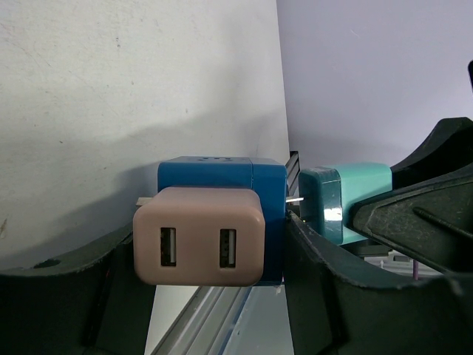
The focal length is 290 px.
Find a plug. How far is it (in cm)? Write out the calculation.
Location: (199, 236)
Endpoints: (133, 235), (263, 238)
Span in the image = sqrt((263 - 133)^2 + (238 - 235)^2) = 130 px
Real span ≈ 4.3 cm
Distance = focal length * real span / span in the image = 290 * 4.3 / 130 = 9.6 cm
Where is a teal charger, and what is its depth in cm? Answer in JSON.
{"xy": [330, 188], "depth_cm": 14.6}
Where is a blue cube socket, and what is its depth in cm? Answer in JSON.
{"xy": [263, 175], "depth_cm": 12.9}
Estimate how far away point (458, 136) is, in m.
0.186
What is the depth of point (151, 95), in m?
0.181
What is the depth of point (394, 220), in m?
0.150
